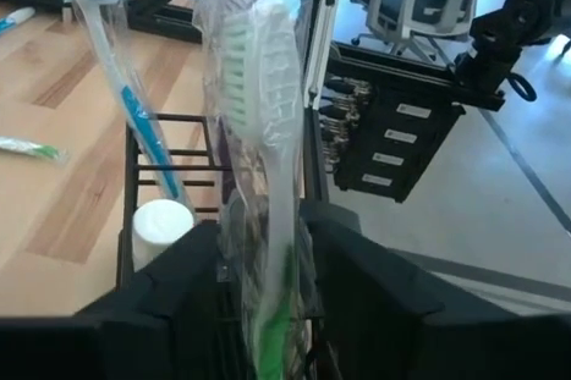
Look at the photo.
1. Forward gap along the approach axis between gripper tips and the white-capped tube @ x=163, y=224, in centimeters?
Along the tool axis, the white-capped tube @ x=163, y=224 sits beyond the tool tip by 3.0 centimeters.
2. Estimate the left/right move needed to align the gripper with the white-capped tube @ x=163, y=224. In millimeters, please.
With respect to the gripper tips, the lateral displacement of the white-capped tube @ x=163, y=224 is 36 millimeters to the left.
